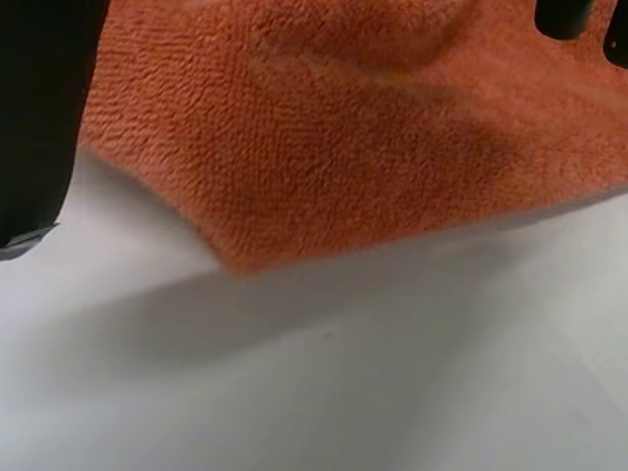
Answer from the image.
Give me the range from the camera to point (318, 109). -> 19.8 centimeters.
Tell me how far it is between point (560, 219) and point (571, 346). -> 6.1 centimeters.
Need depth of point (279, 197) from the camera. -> 18.6 centimeters.
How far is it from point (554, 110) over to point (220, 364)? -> 18.4 centimeters.
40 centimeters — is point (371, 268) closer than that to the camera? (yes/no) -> Yes.
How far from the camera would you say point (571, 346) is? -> 19.8 centimeters.
